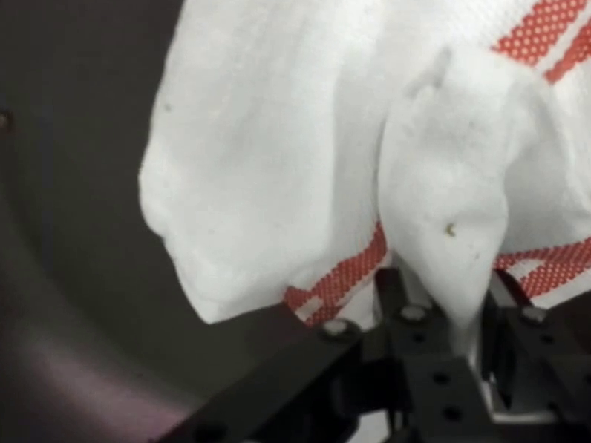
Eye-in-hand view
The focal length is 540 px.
Let me check the distance from pixel x=41, y=214 to pixel x=122, y=341.
A: 1.4 inches
B: 2.2 inches
B
Based on this photo, what's the distance between pixel x=115, y=71 and pixel x=129, y=212?
A: 1.1 inches
B: 1.8 inches
B
distance from pixel x=214, y=348 to pixel x=406, y=363?
A: 4.7 inches
B: 12.5 inches
C: 7.7 inches
D: 20.5 inches
A
Who is nearer to the camera, pixel x=122, y=341 or pixel x=406, y=363?
A: pixel x=122, y=341
B: pixel x=406, y=363
B
